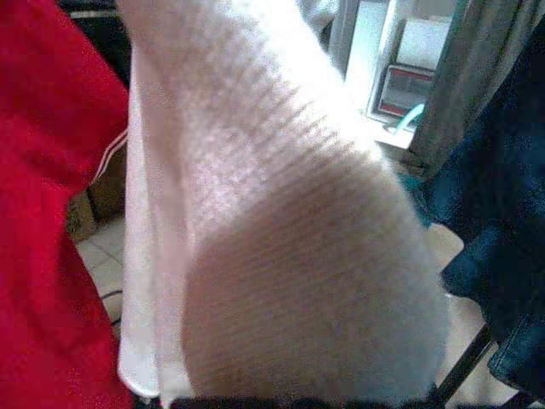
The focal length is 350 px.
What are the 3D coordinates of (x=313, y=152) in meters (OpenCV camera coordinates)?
(0.009, -0.012, 0.077)

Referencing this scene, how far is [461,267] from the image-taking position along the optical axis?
0.45 meters

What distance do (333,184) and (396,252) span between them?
0.069 feet

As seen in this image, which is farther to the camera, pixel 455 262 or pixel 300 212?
pixel 455 262

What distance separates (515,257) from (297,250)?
1.366ft

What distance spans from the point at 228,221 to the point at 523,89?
0.47m

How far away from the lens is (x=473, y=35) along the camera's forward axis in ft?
3.69

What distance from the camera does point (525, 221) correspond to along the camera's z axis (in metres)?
0.38

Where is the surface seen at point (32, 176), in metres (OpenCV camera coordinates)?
(-0.203, -0.024, 0.290)

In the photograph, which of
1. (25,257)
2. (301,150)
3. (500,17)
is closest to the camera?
(301,150)

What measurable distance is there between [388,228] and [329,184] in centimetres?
1.7

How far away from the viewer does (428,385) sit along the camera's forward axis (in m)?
0.08

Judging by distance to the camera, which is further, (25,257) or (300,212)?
(25,257)

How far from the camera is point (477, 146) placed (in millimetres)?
485

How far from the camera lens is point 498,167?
0.43 m

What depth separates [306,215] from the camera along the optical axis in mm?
79

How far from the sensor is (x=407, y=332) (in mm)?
78

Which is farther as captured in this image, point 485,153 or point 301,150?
point 485,153

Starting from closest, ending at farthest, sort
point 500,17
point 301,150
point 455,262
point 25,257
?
1. point 301,150
2. point 25,257
3. point 455,262
4. point 500,17

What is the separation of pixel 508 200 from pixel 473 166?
0.323ft

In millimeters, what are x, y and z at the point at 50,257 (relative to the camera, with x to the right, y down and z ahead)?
(-206, 49, 318)

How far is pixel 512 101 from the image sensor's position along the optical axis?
425 millimetres
